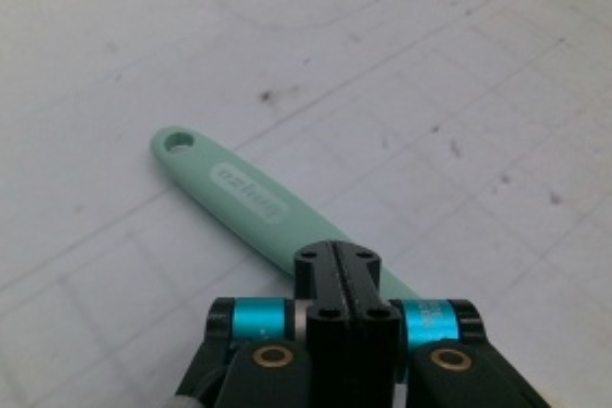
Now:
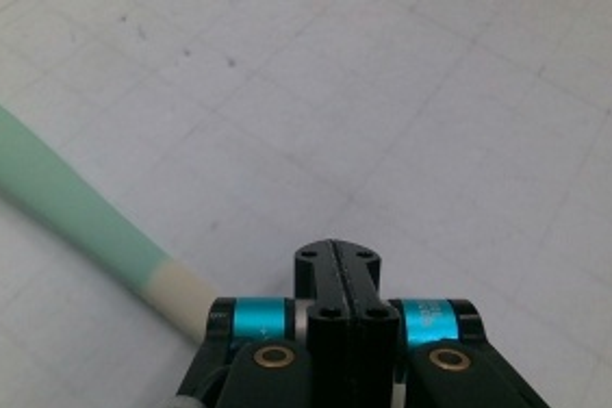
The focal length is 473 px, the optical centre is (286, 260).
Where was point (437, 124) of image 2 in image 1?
out of view
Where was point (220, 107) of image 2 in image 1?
[550, 252]
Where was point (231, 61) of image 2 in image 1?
[557, 197]
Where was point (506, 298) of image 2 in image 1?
out of view
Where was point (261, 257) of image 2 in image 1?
out of view
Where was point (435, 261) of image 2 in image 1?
out of view
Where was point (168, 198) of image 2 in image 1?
hidden
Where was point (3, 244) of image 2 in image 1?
hidden
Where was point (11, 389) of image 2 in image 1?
out of view
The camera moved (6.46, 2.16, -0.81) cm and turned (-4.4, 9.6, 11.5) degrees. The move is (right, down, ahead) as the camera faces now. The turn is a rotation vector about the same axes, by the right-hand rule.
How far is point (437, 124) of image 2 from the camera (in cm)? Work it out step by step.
Match in image 1: out of view, so can't triangulate
Estimated depth ≈ 14.2 cm
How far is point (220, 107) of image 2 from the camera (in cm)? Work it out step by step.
Match in image 1: (550, 252)
Lens distortion: small
Corrected for the turn = (550, 252) rotated by (4.4, -9.6, -11.5) degrees = (446, 176)
Disparity in x = 446 − 220 = 226 px
Pixels from centre = 446 − 286 = 160 px
Depth = (focal length × move right − pixels from centre × move ahead) ÷ disparity = (473 × 6.46 − 160 × (-0.81)) ÷ 226 = (3055.58 − (-129.6)) ÷ 226 = 3185.18 ÷ 226 = 14.1 cm
